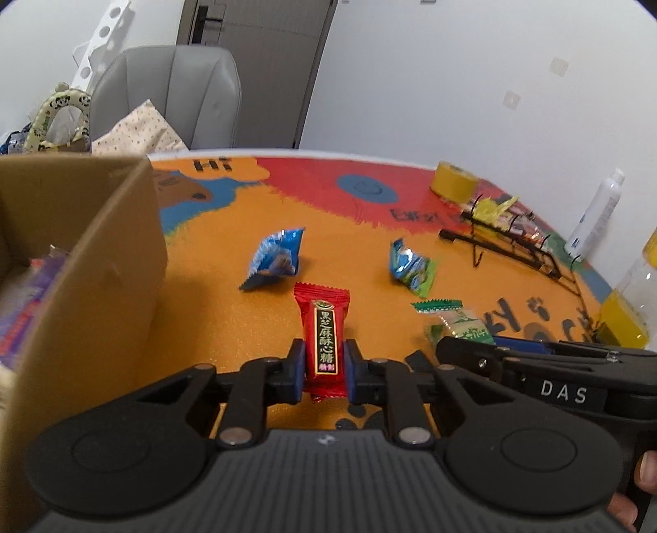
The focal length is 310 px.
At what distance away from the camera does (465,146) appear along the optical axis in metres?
0.87

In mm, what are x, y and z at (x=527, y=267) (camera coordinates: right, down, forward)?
(308, -11, 393)

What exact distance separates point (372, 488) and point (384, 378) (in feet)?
0.19

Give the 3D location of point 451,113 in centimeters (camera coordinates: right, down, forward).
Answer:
(43.6, -56.0, 89.4)

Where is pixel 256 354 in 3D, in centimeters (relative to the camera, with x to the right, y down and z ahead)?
(-4.4, 5.1, 18.7)

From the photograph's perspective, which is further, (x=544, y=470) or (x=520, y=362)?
(x=520, y=362)

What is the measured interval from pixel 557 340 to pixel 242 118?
1.93m

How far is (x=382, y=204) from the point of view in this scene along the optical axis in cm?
40.2

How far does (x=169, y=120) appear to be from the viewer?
77.2 cm

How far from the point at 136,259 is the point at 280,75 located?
6.231 ft

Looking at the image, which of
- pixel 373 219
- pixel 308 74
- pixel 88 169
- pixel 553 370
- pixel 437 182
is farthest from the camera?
pixel 308 74

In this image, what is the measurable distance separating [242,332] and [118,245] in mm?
107

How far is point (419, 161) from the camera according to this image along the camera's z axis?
107.4 cm

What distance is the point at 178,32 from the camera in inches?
44.03

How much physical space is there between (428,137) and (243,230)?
3.205 feet

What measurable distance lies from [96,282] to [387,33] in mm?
1516

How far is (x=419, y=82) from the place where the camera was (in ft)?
3.22

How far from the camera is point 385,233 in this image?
1.133ft

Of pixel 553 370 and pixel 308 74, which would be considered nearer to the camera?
pixel 553 370

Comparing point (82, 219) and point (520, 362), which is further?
point (82, 219)

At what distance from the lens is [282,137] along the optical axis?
189.9cm

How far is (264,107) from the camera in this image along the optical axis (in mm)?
1694

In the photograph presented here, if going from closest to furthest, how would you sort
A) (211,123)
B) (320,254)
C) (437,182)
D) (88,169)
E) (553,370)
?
(553,370) < (88,169) < (320,254) < (437,182) < (211,123)
